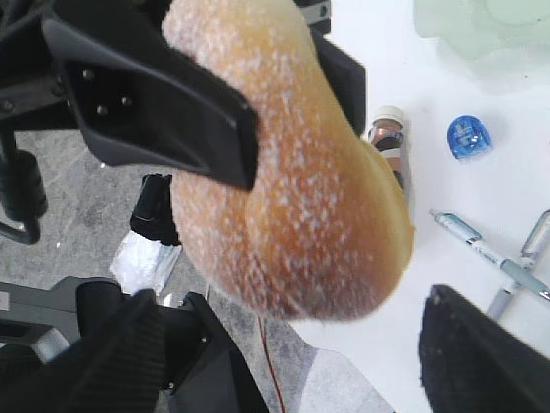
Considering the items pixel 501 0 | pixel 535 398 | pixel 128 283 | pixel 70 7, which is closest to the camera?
pixel 535 398

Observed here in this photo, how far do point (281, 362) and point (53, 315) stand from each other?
110.1 centimetres

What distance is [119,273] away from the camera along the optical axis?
213.5cm

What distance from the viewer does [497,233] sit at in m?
0.45

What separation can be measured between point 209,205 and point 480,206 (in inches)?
15.54

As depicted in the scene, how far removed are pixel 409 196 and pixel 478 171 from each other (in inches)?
2.92

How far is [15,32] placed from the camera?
16.0 cm

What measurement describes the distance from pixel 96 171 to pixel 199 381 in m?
2.18

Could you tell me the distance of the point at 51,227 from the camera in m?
2.75

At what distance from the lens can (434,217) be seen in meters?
0.49

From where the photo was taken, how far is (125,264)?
2.12m

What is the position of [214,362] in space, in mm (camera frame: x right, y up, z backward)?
(-73, -190, -600)

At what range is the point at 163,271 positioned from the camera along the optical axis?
194.5 cm

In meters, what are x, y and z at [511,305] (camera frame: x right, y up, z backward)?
(0.207, -0.086, -0.422)

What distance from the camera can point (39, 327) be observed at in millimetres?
425

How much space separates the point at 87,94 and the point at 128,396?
9.6 cm

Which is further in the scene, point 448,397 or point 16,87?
point 16,87

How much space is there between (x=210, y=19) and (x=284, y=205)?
0.05 metres

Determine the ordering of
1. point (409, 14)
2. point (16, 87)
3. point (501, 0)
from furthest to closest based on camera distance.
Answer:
point (409, 14) > point (501, 0) > point (16, 87)

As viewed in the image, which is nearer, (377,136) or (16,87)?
(16,87)

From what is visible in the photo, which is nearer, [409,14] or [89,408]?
[89,408]

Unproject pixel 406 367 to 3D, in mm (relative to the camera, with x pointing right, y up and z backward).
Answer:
(126, -155, -468)

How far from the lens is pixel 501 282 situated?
1.418 ft
